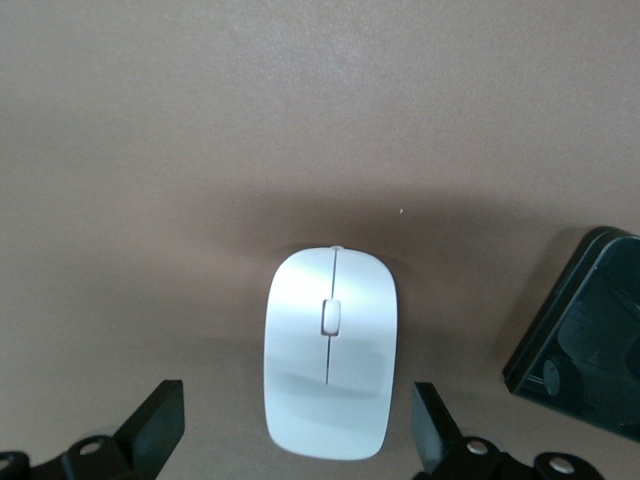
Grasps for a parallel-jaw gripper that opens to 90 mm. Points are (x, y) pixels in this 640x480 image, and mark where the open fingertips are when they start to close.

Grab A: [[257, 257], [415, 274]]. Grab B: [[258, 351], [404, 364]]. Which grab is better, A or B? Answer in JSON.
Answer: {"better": "B", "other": "slips"}

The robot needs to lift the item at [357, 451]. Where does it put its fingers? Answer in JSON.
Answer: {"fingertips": [[248, 351], [414, 365]]}

